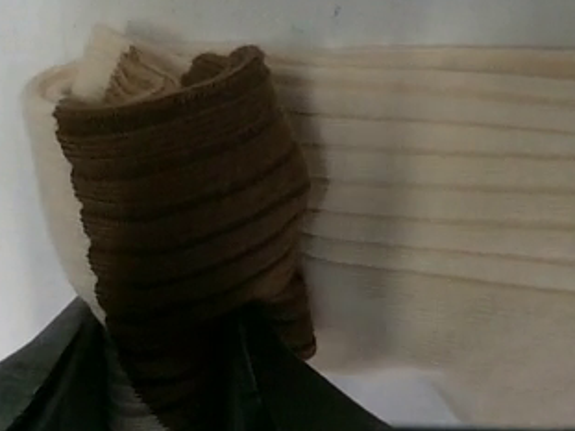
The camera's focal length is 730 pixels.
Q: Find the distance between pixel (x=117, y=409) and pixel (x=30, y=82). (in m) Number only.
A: 0.063
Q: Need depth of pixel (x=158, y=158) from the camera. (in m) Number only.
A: 0.107
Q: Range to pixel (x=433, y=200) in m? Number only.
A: 0.141
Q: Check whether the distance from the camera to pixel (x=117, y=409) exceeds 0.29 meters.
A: no
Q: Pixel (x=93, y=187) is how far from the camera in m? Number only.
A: 0.108
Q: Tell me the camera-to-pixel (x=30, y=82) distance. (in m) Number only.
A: 0.133
